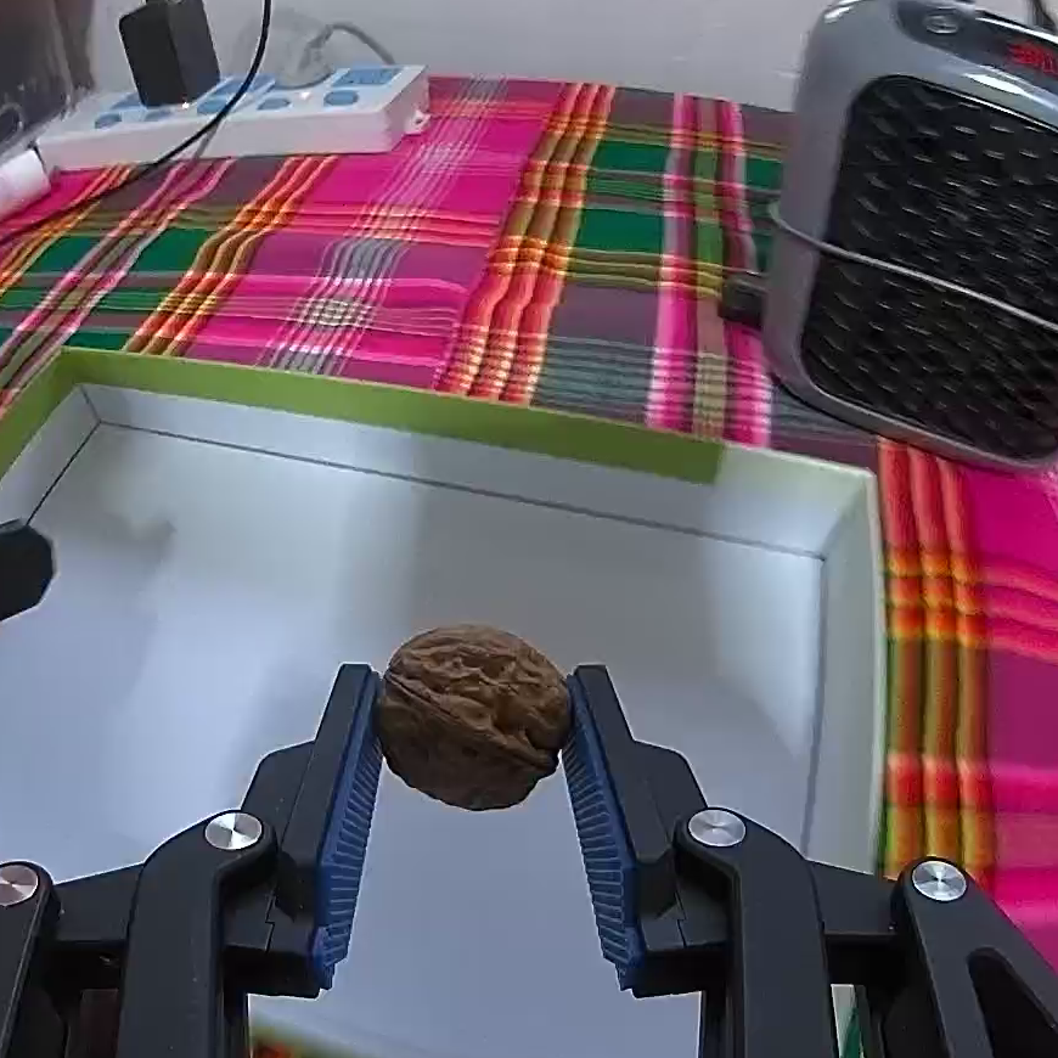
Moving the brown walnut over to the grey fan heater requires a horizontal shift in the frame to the right.
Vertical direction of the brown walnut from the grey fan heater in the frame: down
